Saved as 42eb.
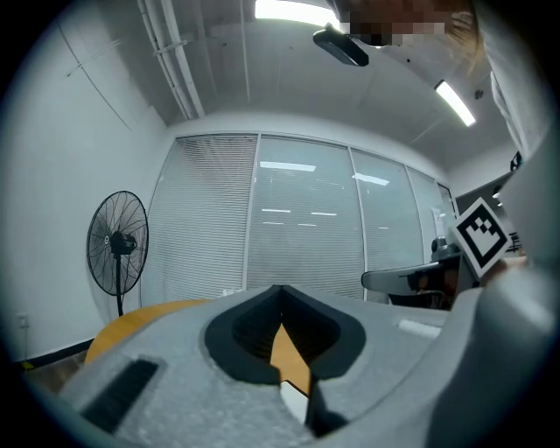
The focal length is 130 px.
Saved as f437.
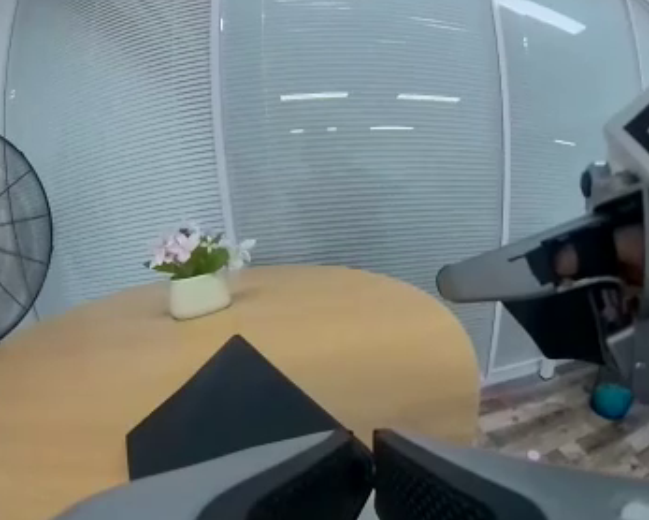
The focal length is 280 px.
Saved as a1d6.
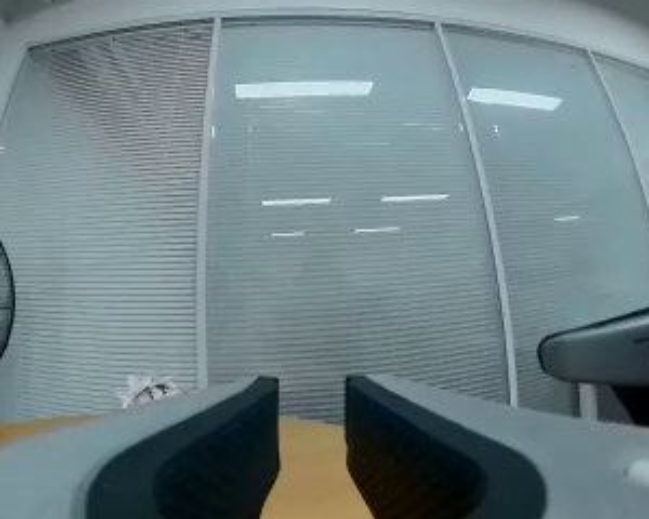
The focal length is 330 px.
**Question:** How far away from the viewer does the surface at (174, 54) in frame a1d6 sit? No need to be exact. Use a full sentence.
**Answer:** The range from the camera to the surface at (174, 54) in frame a1d6 is 123 centimeters.

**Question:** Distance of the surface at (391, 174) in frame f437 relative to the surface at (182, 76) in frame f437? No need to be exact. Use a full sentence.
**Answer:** A straight line from the surface at (182, 76) in frame f437 to the surface at (391, 174) in frame f437 would be 85 centimeters long.

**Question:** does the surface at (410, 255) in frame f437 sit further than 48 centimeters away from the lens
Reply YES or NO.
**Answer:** YES

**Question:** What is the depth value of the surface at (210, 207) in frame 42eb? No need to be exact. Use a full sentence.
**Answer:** The distance from the camera to the surface at (210, 207) in frame 42eb comes out to 111 centimeters.

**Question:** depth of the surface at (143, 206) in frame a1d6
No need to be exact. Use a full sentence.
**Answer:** The range from the camera to the surface at (143, 206) in frame a1d6 is 111 centimeters.

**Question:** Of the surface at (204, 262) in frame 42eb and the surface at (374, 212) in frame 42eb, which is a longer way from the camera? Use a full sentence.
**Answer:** Of the surface at (204, 262) in frame 42eb and the surface at (374, 212) in frame 42eb, the more remote from the camera is the surface at (374, 212) in frame 42eb.

